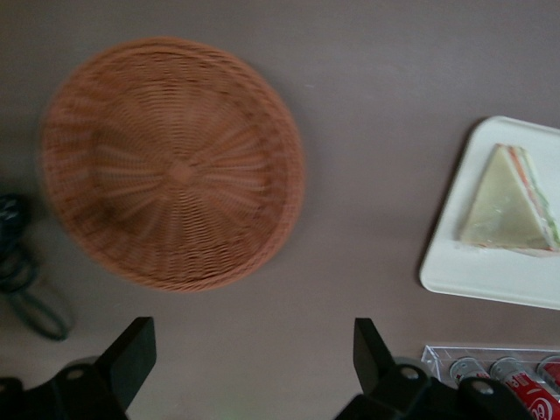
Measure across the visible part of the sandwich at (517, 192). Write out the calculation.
Actual size: about 13.8 cm
Edge pixels: (508, 249), (524, 150)
Size in pixels = sqrt((524 - 508)^2 + (249 - 150)^2) = 100 px
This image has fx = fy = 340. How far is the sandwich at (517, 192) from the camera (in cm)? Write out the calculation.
Distance from the camera = focal length * actual size / size in pixels = 340 * 13.8 / 100 = 46.9 cm
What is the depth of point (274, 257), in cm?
48.5
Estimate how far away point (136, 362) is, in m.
0.130
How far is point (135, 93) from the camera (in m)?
0.387
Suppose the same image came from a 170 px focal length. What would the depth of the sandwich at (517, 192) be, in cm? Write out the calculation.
Distance from the camera = focal length * actual size / size in pixels = 170 * 13.8 / 100 = 23.5 cm
